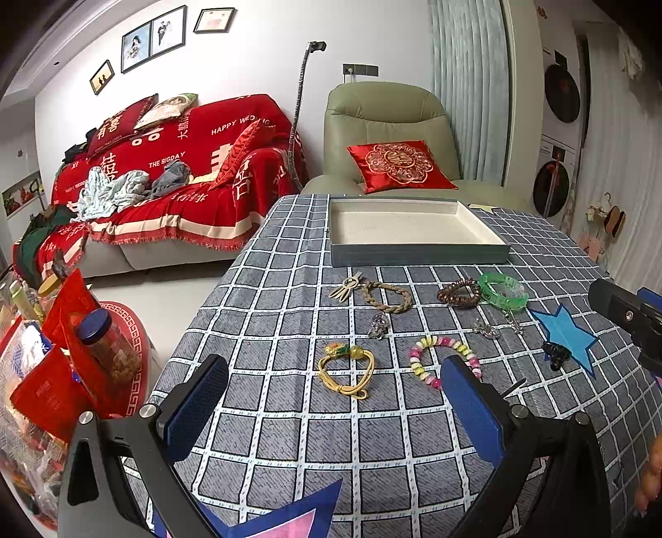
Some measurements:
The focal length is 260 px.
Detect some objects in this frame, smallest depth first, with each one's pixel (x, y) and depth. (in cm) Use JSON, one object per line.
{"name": "colorful beaded bracelet", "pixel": [430, 378], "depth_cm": 19.9}
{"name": "silver hair clip", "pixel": [489, 332], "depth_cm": 24.1}
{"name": "silver hair clip", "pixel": [379, 328], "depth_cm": 25.3}
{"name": "brown bead bracelet", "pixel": [447, 295], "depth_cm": 27.6}
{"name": "green bangle", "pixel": [502, 291], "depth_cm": 29.5}
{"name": "tan braided bracelet", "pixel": [366, 289], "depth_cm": 30.0}
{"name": "shallow rectangular box", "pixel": [364, 231], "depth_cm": 43.1}
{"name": "red pillow", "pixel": [257, 135], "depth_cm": 97.6}
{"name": "red pillow", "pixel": [410, 164], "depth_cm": 101.4}
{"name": "green armchair", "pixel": [362, 113], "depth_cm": 117.8}

